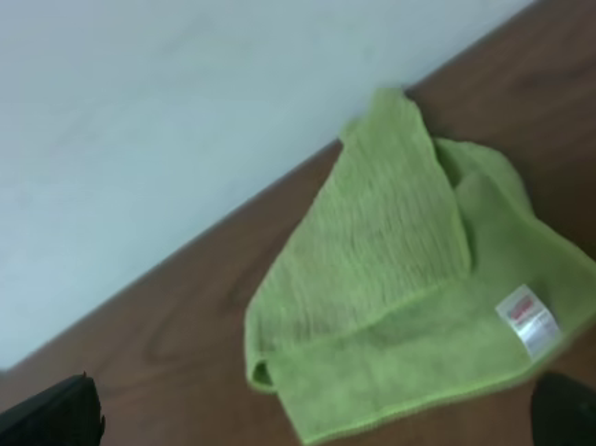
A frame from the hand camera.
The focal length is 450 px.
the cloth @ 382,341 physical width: 21.1 cm
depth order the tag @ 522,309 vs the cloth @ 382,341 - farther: The cloth
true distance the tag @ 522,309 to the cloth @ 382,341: 8.6 cm
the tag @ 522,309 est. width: 2.0 cm
